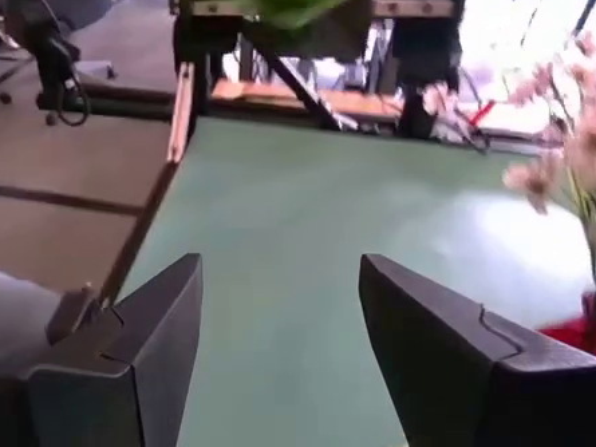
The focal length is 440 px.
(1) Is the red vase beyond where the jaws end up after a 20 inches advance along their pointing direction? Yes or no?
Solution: no
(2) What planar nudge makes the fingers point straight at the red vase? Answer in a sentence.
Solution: To face the red vase head-on, the hand should translate 10.5 inches right and 6.8 inches down.
